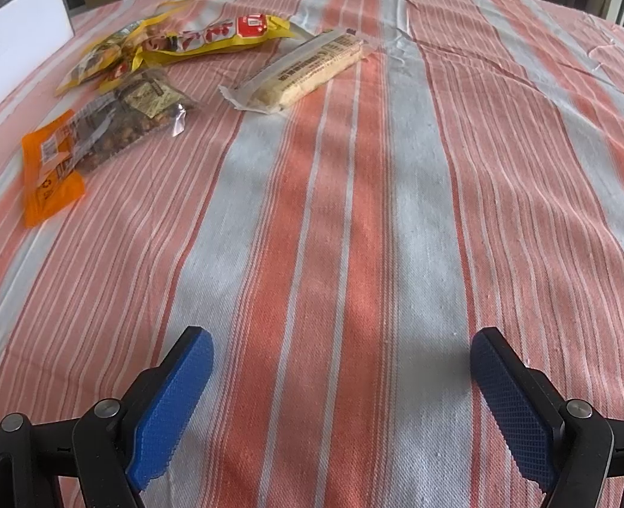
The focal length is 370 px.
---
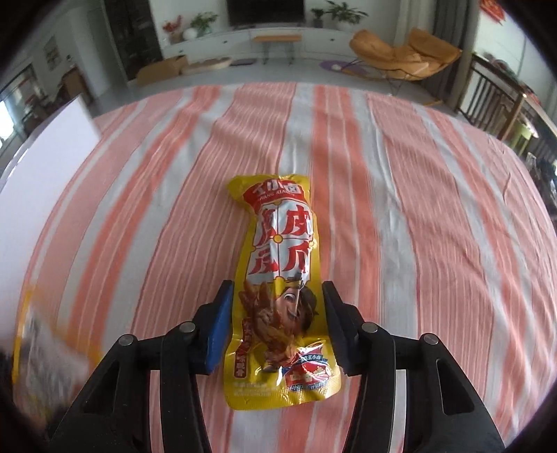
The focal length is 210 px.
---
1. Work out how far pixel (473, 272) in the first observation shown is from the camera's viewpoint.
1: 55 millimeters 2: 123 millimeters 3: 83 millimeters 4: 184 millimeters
2
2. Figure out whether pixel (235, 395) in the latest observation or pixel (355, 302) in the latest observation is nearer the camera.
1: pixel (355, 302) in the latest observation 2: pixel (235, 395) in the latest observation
2
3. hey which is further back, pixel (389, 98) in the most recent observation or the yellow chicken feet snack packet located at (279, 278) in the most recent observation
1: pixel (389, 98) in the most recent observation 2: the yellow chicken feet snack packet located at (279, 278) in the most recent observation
1
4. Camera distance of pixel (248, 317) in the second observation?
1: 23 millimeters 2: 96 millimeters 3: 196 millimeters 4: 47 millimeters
2
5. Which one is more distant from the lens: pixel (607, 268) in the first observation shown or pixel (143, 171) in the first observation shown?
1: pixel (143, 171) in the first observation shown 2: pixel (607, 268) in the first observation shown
1
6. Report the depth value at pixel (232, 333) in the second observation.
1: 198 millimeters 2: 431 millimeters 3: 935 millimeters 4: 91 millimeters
4
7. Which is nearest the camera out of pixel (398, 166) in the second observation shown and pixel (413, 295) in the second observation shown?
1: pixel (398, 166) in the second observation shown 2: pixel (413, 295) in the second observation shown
2
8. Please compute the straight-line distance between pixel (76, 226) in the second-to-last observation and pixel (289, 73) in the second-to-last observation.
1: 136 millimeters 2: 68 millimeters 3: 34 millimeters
1
